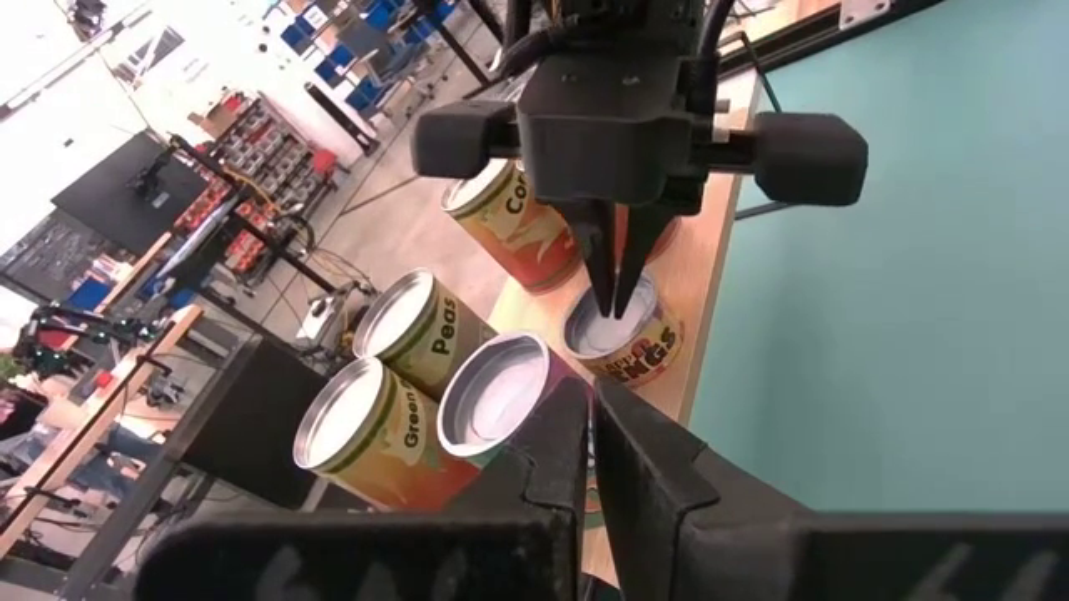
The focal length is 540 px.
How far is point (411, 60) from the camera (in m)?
5.423
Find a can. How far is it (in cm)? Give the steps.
Location: (364, 443)
Edges: (355, 492), (425, 397)
Apparent size = √((425 − 355)² + (492 − 397)²) = 118 px
Physical size ≈ 5.9 cm
Depth = focal length × physical size ÷ apparent size = 540 × 5.9 ÷ 118 = 27.0 cm
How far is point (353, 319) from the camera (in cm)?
336.0
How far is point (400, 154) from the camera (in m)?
5.075
